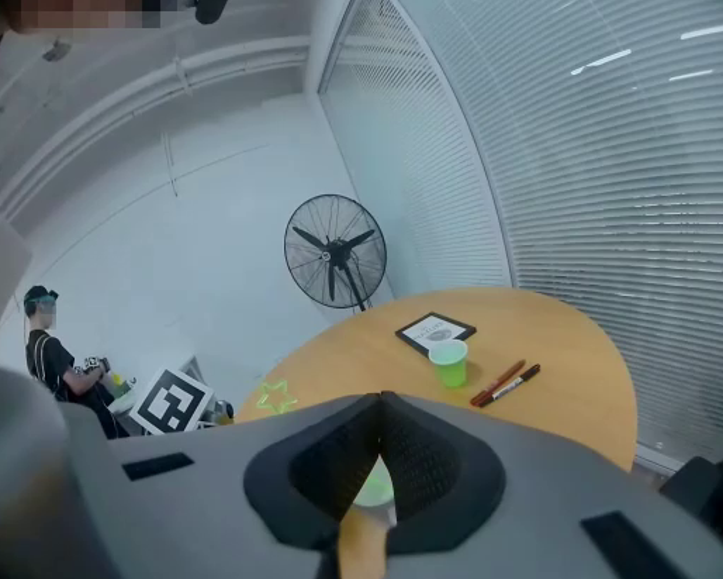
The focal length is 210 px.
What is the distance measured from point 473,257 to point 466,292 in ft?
0.68

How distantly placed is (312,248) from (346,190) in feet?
1.91

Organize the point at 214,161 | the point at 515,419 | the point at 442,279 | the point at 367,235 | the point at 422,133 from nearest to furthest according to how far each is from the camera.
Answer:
the point at 515,419
the point at 422,133
the point at 442,279
the point at 367,235
the point at 214,161

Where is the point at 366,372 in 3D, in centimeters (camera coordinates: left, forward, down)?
(-1.1, 53.6, 21.7)

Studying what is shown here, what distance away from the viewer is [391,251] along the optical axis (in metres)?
1.50

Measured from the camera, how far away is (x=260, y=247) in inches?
63.19

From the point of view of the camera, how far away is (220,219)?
4.955ft

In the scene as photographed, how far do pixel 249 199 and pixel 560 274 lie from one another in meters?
1.97

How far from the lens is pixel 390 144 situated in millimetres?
1000

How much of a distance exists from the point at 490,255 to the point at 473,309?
0.30m

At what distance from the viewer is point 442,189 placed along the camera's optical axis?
2.786 ft

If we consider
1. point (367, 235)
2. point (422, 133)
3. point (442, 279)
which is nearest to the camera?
point (422, 133)

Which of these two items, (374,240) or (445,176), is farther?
(374,240)

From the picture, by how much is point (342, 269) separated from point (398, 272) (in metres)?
0.41

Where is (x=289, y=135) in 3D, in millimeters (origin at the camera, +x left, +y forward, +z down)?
(635, 1552, -1294)

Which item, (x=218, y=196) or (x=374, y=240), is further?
(x=218, y=196)

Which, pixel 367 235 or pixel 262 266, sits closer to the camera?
pixel 367 235

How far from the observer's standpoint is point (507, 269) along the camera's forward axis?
0.72 m

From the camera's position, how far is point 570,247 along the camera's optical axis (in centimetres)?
47.3

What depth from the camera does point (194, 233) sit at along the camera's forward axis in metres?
1.47

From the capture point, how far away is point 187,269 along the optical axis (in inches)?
58.33

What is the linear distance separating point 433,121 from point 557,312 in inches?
32.52

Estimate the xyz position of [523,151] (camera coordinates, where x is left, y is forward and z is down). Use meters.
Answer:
(-0.489, 0.478, -0.428)
